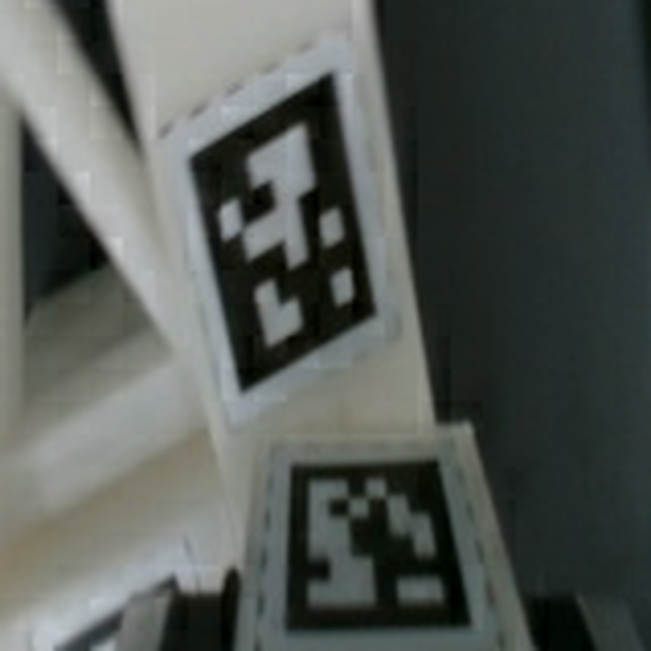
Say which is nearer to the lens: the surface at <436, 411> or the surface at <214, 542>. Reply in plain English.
Should be the surface at <214, 542>.
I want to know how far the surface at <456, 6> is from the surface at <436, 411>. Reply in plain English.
The distance is about 7.0 cm.
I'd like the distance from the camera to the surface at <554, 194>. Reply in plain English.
I'd say 19.0 cm.
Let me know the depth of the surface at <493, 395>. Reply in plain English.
20.3 cm from the camera.
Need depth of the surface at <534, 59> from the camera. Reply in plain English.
Looks like 18.1 cm.
